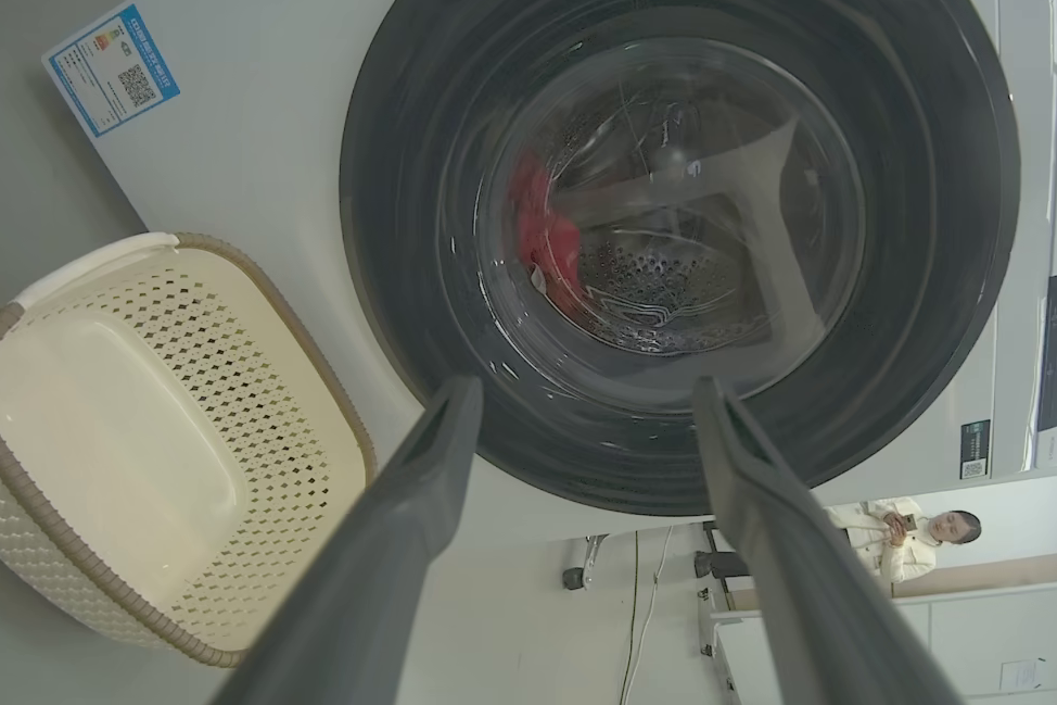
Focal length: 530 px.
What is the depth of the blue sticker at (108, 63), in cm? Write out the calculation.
Physical size ≈ 5.8 cm
Endpoints: (89, 32), (138, 113)
Size in pixels = √((138 - 89)² + (113 - 32)²) = 95 px
Depth = focal length · physical size / size in pixels = 530 · 5.8 / 95 = 32.4 cm
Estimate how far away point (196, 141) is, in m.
0.363
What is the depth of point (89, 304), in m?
0.375
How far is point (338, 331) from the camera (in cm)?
43.1
